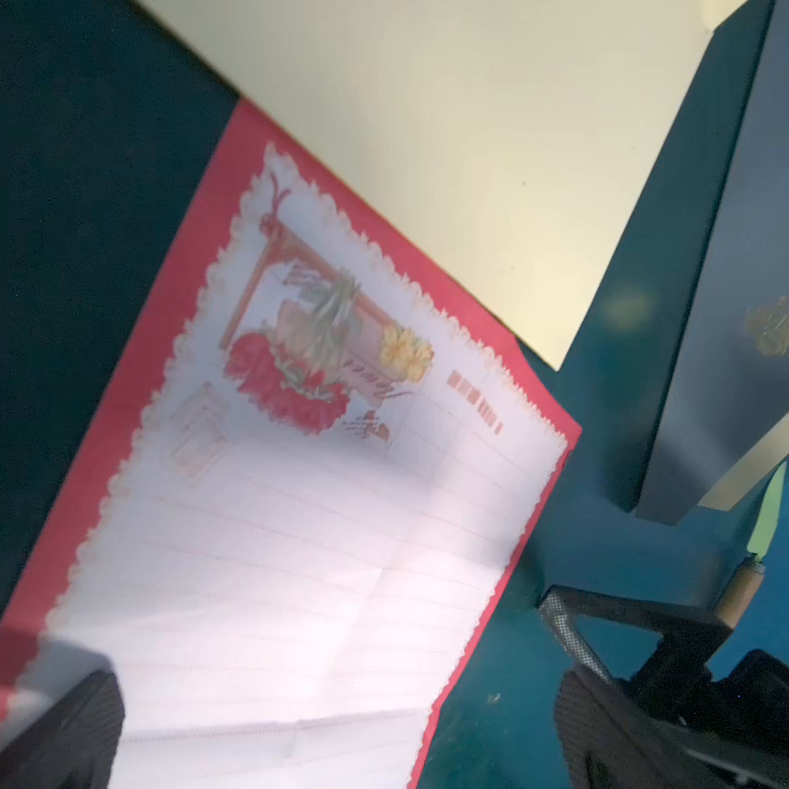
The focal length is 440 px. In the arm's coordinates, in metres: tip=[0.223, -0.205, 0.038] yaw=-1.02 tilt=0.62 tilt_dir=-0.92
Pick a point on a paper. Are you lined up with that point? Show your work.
Paper: at (347, 436)
Going straight down, the gripper lands at: (279, 591)
Error right in the picture ≈ 0.021 m
Error up in the picture ≈ 0.035 m
Picture right, in the arm's axes = (cos(yaw), sin(yaw)) = (cos(-1.02), sin(-1.02)) = (0.523, -0.852)
Picture up, in the arm's axes = (-sin(yaw), cos(yaw)) = (0.852, 0.523)
Move = error right · picture right + error up · picture up = 0.021 · (0.523, -0.852) + 0.035 · (0.852, 0.523) = (0.041, 0.000) m
Goal = tip + move = (0.223, -0.205) + (0.041, 0.000) = (0.264, -0.205) m
Length of the move = √(0.041² + 0.000²) = 0.041 m
Lined up (within 0.02 m)? 0.041 ≥ 0.02, so no
